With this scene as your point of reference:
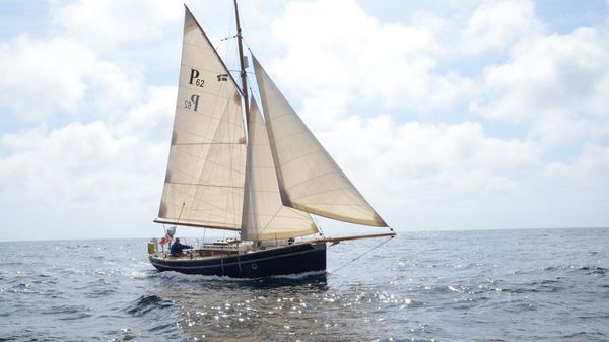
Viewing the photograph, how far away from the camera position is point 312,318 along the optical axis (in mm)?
20312

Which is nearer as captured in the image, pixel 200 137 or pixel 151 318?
pixel 151 318

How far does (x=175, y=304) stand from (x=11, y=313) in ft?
22.4

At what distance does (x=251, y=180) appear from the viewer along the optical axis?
31.5m

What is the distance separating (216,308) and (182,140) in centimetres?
1530

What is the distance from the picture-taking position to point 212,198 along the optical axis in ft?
116

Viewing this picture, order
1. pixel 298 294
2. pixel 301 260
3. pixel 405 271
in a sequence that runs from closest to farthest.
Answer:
pixel 298 294 < pixel 301 260 < pixel 405 271

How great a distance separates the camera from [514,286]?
2747 cm

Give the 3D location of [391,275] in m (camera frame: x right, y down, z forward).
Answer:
(5.47, 6.59, 35.38)

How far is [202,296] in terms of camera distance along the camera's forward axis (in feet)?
86.5

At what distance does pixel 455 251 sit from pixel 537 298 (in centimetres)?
4159

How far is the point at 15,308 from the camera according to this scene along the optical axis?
82.3ft

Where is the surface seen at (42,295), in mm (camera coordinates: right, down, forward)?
(-13838, 6585, 29609)

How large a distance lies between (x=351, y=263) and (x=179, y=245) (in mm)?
15771

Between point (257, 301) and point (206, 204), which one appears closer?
point (257, 301)

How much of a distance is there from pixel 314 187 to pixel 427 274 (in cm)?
1155

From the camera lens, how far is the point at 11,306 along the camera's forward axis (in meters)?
25.4

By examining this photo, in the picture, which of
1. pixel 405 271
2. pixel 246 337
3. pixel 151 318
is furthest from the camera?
pixel 405 271

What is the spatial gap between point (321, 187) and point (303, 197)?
43.8 inches

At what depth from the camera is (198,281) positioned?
3256 cm

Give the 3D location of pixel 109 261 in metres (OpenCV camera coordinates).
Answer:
(-22.47, 10.39, 64.56)

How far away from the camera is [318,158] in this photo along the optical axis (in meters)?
28.6

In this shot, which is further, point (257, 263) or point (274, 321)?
point (257, 263)
